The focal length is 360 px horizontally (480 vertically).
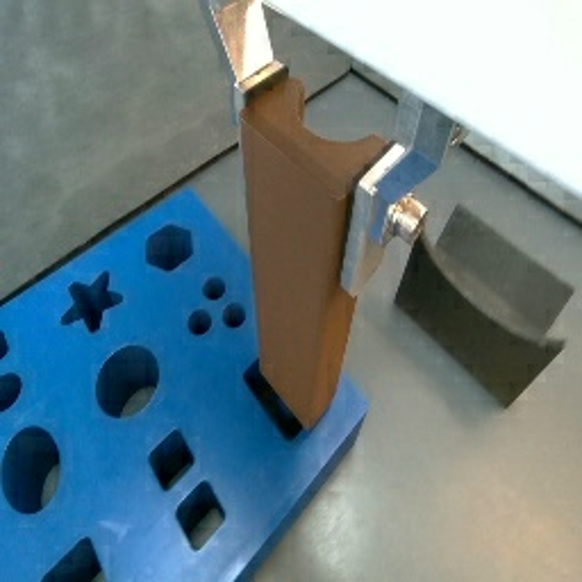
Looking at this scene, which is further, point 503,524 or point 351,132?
point 351,132

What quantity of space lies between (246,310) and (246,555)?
0.132 m

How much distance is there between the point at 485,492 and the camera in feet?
0.898

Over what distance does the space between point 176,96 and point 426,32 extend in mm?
404

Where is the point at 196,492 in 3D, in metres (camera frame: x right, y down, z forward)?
(-0.056, 0.095, 0.225)

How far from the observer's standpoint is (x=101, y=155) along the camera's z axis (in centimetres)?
37.4

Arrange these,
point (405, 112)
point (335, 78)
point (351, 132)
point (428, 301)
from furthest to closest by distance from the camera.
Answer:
point (335, 78) → point (351, 132) → point (428, 301) → point (405, 112)

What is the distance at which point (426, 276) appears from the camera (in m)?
0.314

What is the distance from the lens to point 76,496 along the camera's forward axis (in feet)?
0.703

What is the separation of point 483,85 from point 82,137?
396mm

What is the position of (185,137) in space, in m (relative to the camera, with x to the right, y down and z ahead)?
(-0.119, -0.141, 0.426)

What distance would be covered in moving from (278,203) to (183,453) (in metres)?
0.181

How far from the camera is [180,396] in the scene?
9.77 inches

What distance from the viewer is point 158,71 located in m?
0.405

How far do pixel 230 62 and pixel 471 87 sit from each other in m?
0.090

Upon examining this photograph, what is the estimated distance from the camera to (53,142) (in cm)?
34.9

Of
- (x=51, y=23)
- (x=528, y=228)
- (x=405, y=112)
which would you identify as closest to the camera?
(x=405, y=112)

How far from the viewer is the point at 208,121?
1.451ft

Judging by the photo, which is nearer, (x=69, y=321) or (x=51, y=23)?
(x=69, y=321)

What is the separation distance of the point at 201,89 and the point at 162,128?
0.213 ft

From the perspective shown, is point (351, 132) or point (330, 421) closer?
point (330, 421)

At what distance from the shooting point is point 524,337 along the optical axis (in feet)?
0.879

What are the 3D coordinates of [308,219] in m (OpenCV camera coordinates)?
(0.009, -0.020, 0.128)
